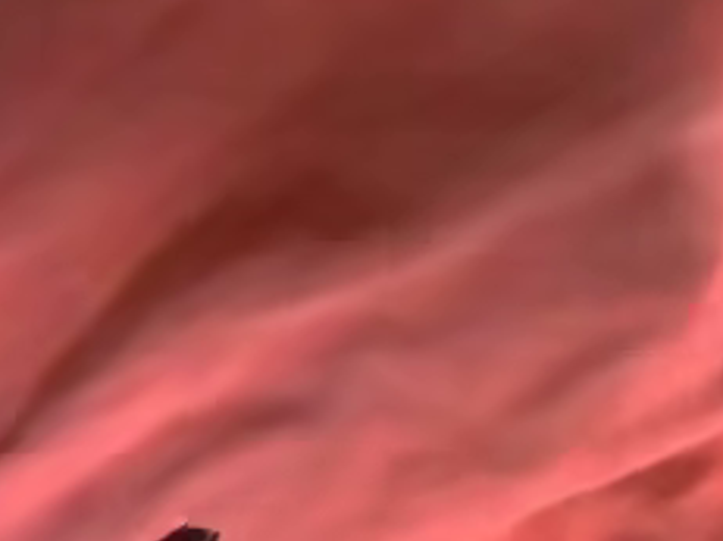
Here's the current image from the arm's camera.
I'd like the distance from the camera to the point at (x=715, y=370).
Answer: 157 millimetres.
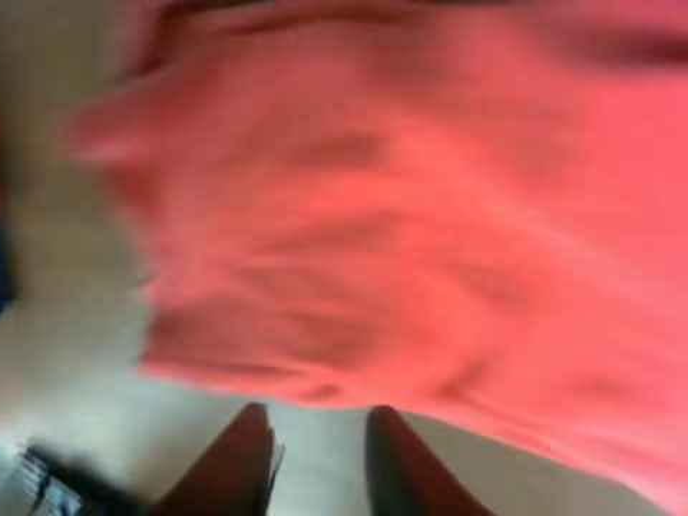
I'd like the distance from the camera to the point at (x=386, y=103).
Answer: 211 millimetres.
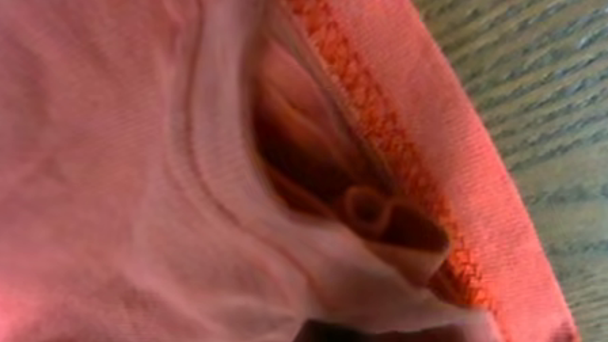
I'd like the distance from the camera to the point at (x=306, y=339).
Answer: 79 millimetres.
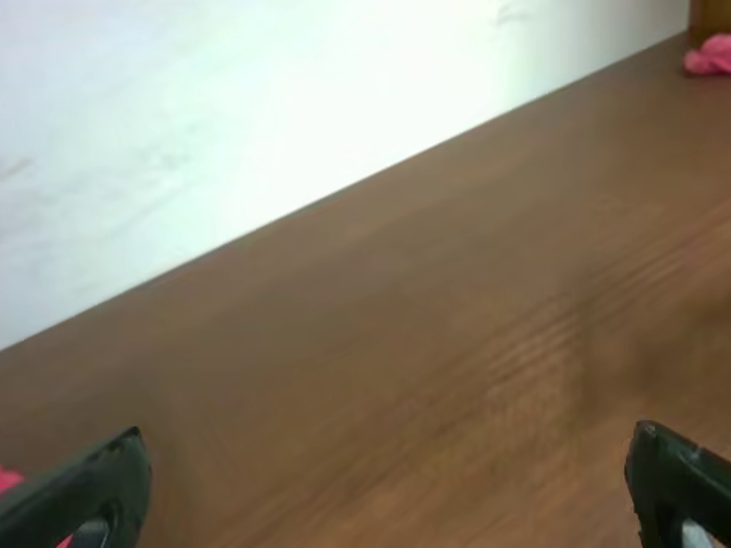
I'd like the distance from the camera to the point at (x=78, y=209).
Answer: 550 millimetres.
